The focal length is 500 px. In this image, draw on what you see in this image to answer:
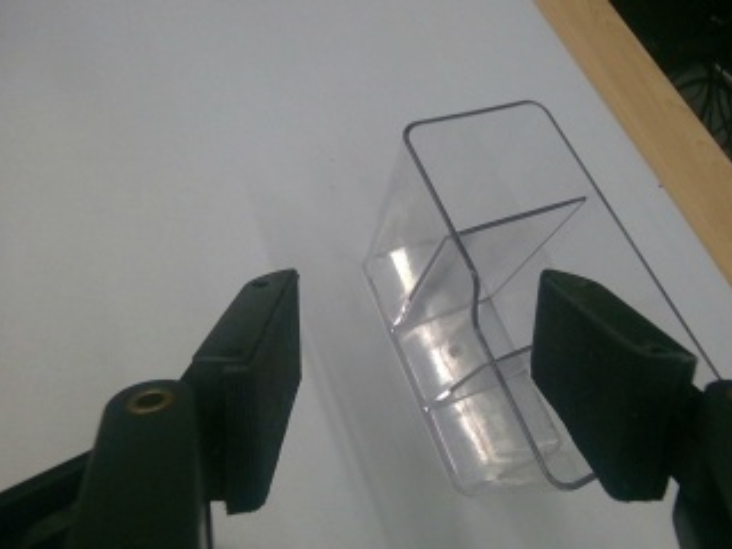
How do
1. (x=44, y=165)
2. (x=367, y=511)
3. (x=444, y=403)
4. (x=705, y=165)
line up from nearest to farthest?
(x=367, y=511) < (x=444, y=403) < (x=44, y=165) < (x=705, y=165)

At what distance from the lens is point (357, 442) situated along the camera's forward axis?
0.742ft

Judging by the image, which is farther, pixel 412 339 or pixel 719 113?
pixel 719 113

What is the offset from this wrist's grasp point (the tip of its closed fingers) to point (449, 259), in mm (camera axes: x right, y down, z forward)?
(21, -12, 60)

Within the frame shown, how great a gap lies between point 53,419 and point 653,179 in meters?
0.369

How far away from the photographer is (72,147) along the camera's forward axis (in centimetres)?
26.6

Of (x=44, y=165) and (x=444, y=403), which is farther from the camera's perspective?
(x=44, y=165)

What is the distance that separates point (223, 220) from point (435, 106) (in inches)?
6.36

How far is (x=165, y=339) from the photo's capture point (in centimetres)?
23.1

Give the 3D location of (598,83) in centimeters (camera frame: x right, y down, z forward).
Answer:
(18.5, -15.2, 39.5)

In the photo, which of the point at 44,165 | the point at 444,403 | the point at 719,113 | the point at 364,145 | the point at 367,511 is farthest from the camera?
the point at 719,113

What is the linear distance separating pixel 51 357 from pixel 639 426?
0.230m

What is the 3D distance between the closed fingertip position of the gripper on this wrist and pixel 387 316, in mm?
144

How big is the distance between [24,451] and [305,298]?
134 millimetres

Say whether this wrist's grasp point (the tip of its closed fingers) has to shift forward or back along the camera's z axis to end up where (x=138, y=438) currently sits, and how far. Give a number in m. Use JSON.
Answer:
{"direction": "back", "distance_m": 0.054}

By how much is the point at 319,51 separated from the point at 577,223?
224 millimetres

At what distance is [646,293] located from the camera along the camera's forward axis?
17.4cm

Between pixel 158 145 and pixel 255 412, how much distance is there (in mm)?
249

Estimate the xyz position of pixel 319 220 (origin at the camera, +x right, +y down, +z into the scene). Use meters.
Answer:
(-0.026, -0.030, 0.274)

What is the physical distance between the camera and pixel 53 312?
0.742 feet

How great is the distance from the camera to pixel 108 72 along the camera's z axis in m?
0.293

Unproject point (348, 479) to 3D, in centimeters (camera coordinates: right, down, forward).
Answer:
(-0.8, 9.0, 21.8)

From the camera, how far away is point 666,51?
1691 millimetres

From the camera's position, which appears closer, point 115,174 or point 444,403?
point 444,403

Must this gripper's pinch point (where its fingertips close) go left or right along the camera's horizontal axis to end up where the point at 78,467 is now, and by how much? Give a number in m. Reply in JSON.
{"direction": "left", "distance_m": 0.042}

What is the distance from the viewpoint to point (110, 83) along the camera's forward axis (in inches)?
11.41

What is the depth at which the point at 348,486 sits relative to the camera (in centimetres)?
21.7
